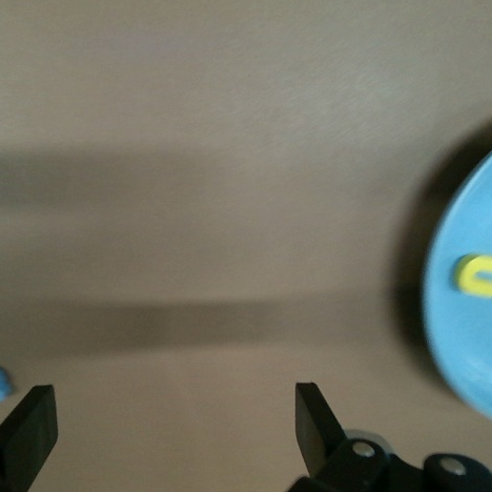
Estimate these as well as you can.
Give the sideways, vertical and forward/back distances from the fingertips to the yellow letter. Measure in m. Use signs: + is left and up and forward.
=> [-0.164, 0.032, 0.071]
